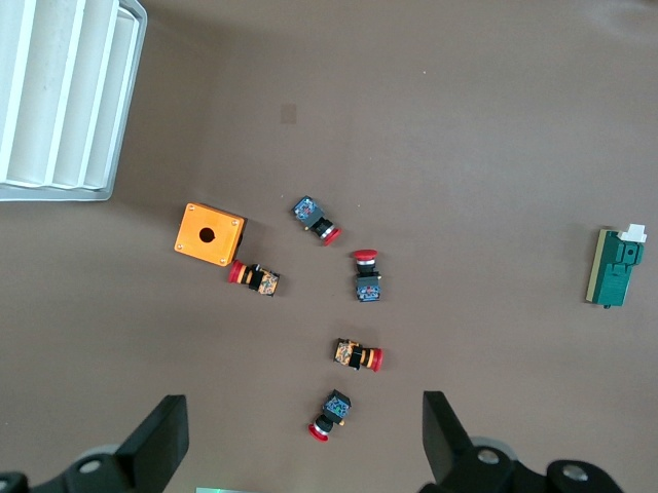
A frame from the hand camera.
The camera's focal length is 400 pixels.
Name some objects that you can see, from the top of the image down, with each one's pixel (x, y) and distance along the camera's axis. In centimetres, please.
- white plastic tray: [67, 82]; 45.5 cm
- small toy figure: [307, 212]; 59.8 cm
- small toy figure: [206, 233]; 57.0 cm
- small toy figure: [617, 253]; 60.7 cm
- small toy figure: [367, 278]; 61.7 cm
- small toy figure: [262, 280]; 60.6 cm
- small toy figure: [351, 353]; 63.2 cm
- small toy figure: [336, 407]; 64.2 cm

